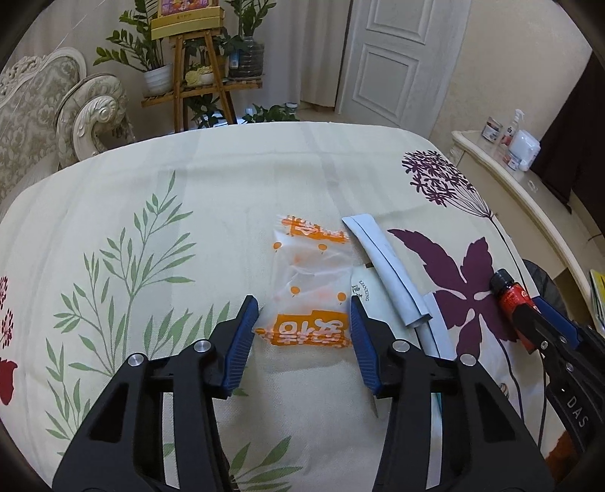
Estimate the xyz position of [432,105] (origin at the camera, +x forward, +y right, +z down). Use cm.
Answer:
(110.0, 80.2, -86.6)

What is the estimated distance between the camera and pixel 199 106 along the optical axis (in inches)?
34.83

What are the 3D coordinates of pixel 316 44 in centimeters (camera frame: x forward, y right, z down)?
(130.5, 10.3, -153.5)

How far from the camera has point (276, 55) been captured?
4.153 feet

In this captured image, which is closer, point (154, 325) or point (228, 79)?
point (154, 325)

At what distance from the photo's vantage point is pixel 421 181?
0.698 ft

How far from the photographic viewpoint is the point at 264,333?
0.366 ft

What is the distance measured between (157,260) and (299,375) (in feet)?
0.38

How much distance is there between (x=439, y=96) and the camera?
102.3cm

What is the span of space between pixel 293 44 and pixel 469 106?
1290 mm

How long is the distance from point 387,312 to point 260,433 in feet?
0.31

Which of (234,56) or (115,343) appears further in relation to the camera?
(234,56)

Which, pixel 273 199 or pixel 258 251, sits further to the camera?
pixel 273 199

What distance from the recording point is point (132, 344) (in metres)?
0.10

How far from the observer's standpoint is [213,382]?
0.198 ft

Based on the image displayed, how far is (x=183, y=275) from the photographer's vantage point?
5.17 inches

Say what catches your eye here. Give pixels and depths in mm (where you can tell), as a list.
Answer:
- bottle (511, 297)
- floral tablecloth (227, 182): 184 mm
- folded grey-white paper wrapper (382, 265): 129 mm

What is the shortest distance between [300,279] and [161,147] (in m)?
0.23
